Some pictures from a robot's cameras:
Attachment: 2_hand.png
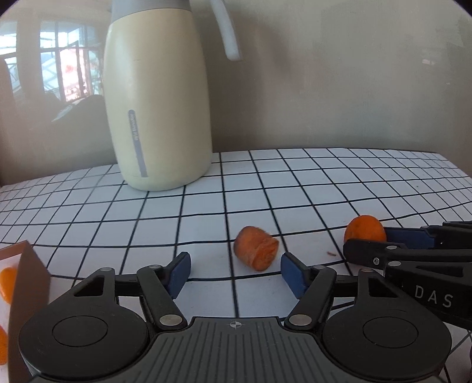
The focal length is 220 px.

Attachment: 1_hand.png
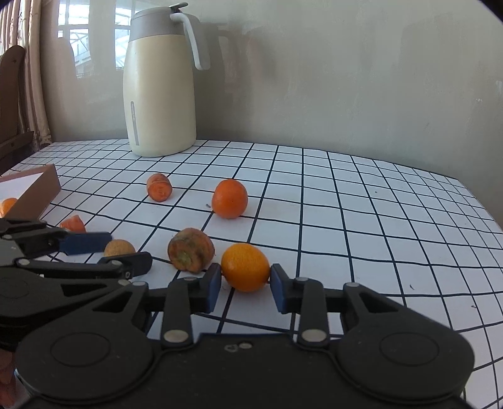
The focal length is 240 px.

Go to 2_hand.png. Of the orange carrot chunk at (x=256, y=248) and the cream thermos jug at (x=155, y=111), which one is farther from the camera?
That would be the cream thermos jug.
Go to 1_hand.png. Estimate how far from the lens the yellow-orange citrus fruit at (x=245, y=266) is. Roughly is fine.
Looks like 14 centimetres.
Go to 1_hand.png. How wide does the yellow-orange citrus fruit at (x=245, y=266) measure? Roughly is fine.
My estimate is 3 centimetres.
